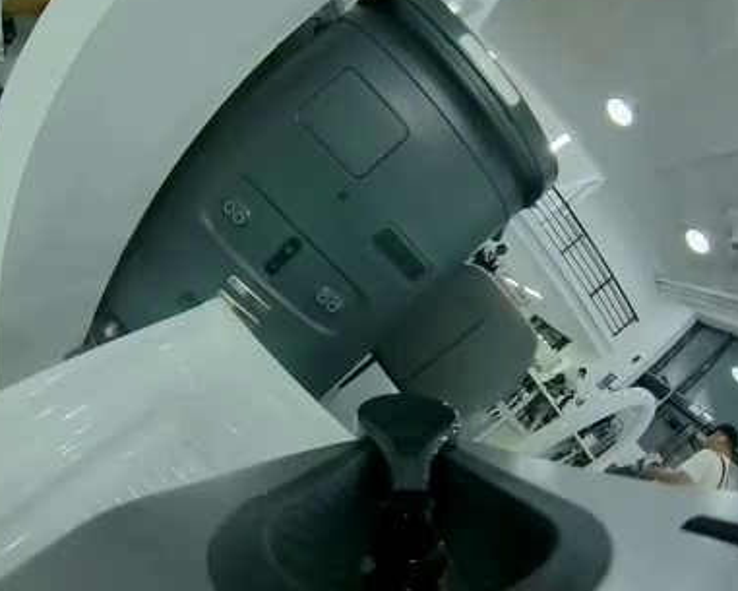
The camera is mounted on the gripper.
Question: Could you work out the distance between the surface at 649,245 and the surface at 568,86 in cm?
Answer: About 378.5 cm.

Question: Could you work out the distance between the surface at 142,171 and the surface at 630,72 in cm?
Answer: About 569.7 cm.

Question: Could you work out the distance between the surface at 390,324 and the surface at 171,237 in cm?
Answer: About 46.7 cm.

